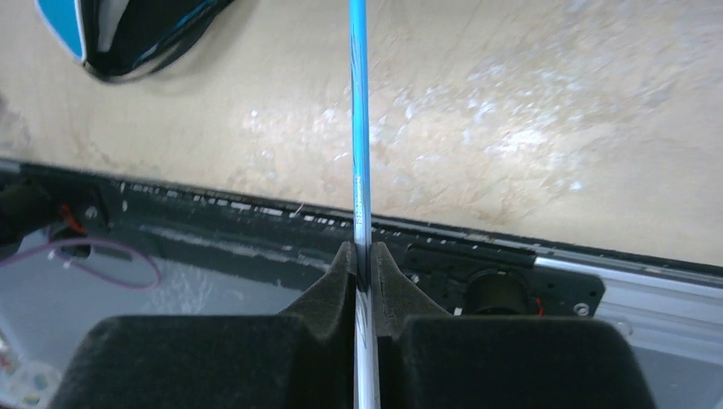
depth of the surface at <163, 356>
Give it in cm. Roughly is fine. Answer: Its depth is about 3 cm.
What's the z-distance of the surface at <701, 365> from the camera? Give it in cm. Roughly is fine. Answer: About 38 cm.
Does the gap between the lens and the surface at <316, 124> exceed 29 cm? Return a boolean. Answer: True
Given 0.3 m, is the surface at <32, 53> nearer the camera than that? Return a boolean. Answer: False
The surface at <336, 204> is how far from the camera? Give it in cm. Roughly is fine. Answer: 41 cm, roughly.
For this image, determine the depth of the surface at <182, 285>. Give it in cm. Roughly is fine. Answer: Roughly 53 cm.
